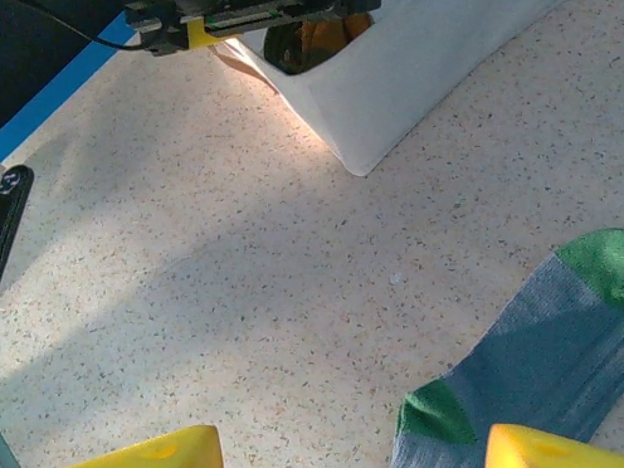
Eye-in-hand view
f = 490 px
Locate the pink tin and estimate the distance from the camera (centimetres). not in view
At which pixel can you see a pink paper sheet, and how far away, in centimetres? not visible
How far ahead of the fingertips is the blue-grey sock located at (x=546, y=364), measured along the gripper's pointing direction? (in centimetres) Round it. 16
